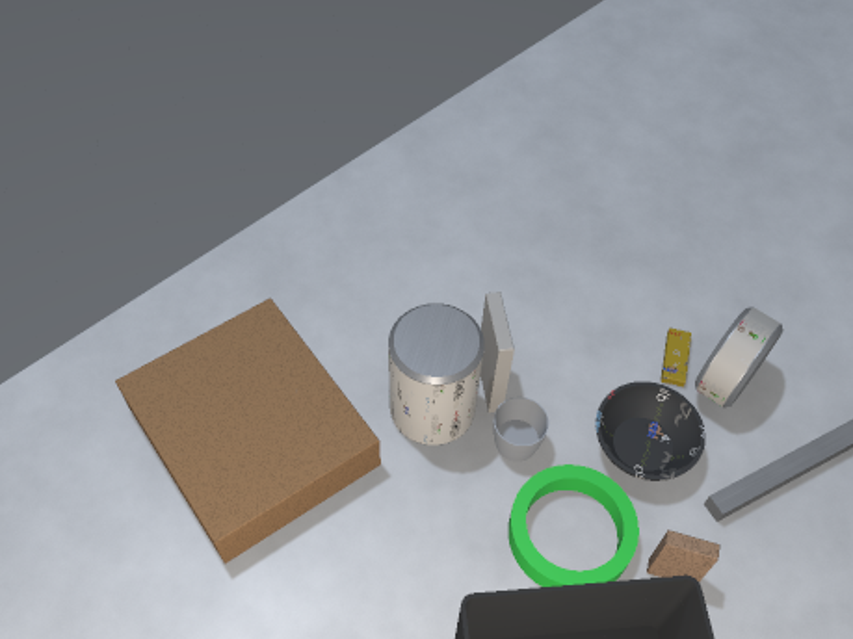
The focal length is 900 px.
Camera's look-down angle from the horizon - 56°
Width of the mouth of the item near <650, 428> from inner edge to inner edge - 3.2 in
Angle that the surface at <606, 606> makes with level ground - 90°
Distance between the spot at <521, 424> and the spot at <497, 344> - 3.9 in
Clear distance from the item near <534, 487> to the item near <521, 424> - 0.7 in
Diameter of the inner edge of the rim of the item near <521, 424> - 1.7 in
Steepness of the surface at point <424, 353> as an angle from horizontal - 0°
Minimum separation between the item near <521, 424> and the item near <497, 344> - 0.4 in
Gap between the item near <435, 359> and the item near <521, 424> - 0.7 in
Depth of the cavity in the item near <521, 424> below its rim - 1.2 in
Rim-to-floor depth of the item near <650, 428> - 1.1 in
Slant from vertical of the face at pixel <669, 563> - 0°
